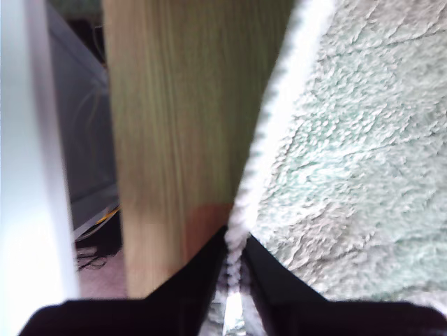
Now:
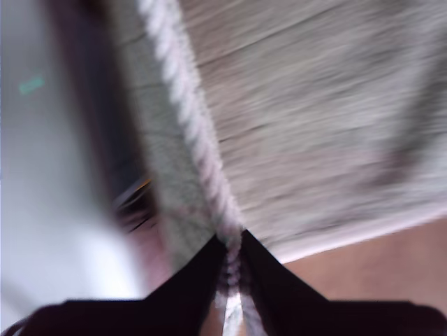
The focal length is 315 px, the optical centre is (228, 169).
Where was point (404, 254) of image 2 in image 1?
out of view
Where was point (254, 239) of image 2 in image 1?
on the gripper
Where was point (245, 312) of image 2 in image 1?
moved
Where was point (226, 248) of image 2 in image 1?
on the gripper
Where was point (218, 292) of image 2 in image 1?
on the gripper
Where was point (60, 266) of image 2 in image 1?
out of view
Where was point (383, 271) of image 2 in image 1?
out of view
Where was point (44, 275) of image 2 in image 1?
out of view
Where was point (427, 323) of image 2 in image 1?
on the gripper
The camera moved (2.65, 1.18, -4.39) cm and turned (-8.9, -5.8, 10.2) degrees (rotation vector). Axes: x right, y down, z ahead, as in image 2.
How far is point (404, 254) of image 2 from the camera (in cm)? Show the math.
In image 1: out of view, so can't triangulate
Estimated depth ≈ 18.8 cm
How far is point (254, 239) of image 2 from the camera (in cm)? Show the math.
In image 1: it moves with the camera, so can't triangulate
Estimated depth ≈ 11.5 cm
